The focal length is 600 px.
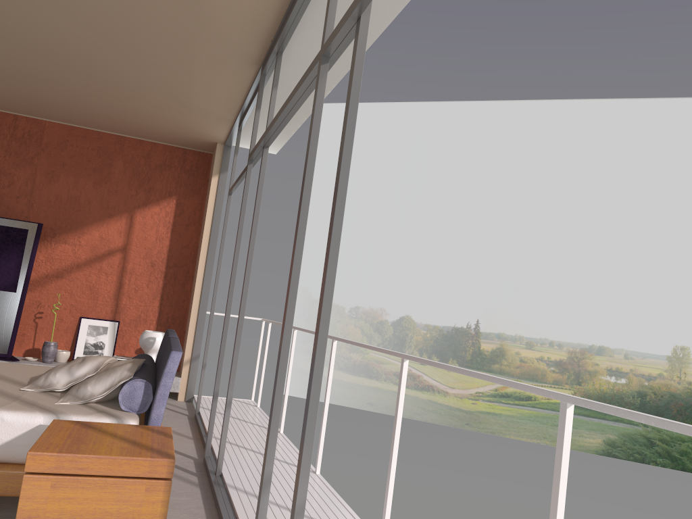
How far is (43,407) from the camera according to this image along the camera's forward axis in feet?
10.3

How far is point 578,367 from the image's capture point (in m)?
21.1

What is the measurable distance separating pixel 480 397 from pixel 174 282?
1688 cm

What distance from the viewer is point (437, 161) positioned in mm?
24059

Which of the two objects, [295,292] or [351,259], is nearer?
[295,292]

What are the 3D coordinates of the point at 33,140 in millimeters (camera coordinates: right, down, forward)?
(-3803, -1451, 7293)

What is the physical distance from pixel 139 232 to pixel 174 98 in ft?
7.51

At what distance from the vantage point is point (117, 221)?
24.7 feet

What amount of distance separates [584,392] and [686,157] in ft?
29.1

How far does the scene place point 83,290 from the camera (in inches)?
290

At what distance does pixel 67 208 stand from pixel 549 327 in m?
18.2

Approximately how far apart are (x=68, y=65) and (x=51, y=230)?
8.52 ft

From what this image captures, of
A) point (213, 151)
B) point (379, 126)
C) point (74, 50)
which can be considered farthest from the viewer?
point (379, 126)

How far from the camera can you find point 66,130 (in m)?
7.41

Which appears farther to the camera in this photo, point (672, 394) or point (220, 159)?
point (672, 394)

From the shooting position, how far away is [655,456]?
1988 centimetres

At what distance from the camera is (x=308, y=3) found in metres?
3.62

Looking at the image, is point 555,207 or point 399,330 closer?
point 555,207

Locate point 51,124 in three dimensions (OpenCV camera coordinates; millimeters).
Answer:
(-3619, -1658, 7369)

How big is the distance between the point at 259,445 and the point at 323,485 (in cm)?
111

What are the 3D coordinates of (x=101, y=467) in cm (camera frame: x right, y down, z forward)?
(-98, 84, 240)

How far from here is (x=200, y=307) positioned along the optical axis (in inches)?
284

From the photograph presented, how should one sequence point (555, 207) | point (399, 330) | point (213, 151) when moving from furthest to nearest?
1. point (399, 330)
2. point (555, 207)
3. point (213, 151)
